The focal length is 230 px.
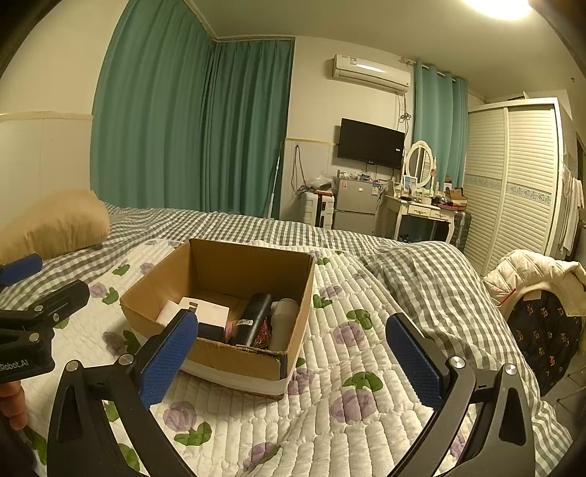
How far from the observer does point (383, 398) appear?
0.159 m

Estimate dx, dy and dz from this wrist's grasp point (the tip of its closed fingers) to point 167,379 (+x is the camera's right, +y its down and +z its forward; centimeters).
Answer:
(-4.7, 1.3, -6.6)

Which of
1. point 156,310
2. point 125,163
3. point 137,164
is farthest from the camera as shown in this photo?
point 137,164

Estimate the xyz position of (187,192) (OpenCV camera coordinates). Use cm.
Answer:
(-108.7, -55.3, 210.0)

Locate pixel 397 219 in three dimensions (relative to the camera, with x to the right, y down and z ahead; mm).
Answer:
(1018, -263, 2024)

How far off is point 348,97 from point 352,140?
1.739 ft

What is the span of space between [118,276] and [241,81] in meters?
2.624

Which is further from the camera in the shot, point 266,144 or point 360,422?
point 266,144

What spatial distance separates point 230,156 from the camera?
2364 mm

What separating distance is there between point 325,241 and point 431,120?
2.559 metres

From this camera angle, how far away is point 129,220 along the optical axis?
595mm

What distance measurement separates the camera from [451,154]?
7.032 feet

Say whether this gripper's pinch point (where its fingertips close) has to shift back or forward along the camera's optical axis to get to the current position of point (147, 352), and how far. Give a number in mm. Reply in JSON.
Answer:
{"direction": "back", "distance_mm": 70}

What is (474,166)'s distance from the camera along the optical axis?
6.501ft

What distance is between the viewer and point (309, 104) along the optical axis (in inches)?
83.43

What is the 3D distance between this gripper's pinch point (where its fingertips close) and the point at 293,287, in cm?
24.7

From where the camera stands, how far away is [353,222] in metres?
2.143

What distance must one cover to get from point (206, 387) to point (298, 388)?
12.1 cm

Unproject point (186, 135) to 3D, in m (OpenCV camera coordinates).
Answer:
(-1.052, -1.093, 1.862)

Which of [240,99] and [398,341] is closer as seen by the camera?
[398,341]

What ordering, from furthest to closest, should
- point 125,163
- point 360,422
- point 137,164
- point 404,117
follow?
point 404,117, point 137,164, point 125,163, point 360,422

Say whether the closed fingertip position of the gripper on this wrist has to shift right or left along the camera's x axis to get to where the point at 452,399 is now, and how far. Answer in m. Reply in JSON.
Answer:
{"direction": "right", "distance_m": 0.044}

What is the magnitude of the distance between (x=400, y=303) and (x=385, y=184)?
2.316 metres

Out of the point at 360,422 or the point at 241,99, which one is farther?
the point at 241,99

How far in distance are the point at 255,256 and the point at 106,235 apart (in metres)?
0.318

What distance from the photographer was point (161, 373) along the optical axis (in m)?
0.060

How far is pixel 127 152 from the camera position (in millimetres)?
1097
